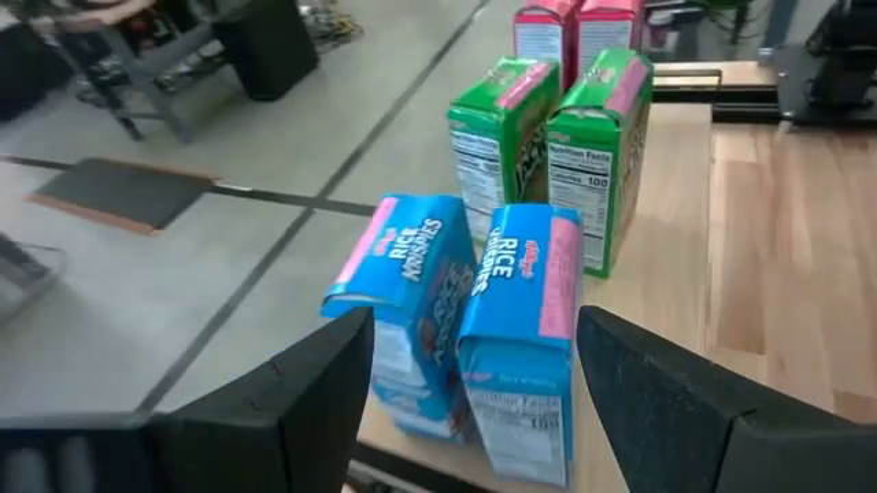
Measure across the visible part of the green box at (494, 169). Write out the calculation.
Actual size ~ 12.3 cm
Edges: (485, 237), (510, 58)
Size in the image = sqrt((510 - 485)**2 + (237 - 58)**2) = 181 px
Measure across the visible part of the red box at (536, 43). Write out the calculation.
Actual size ~ 4.8 cm
Edges: (514, 42), (576, 45)
Size in the image = sqrt((576 - 514)**2 + (45 - 42)**2) = 62 px
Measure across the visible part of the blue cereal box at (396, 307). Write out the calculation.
Actual size ~ 11.2 cm
Edges: (394, 419), (400, 195)
Size in the image = sqrt((400 - 394)**2 + (419 - 195)**2) = 224 px
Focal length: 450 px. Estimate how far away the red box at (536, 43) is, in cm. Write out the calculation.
Depth = focal length * actual size / size in the image = 450 * 4.8 / 62 = 34.8 cm
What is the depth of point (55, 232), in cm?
256.8
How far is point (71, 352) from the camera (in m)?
1.824
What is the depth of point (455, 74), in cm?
297.7
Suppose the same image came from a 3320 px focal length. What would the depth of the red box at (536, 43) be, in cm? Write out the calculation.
Depth = focal length * actual size / size in the image = 3320 * 4.8 / 62 = 257.0 cm
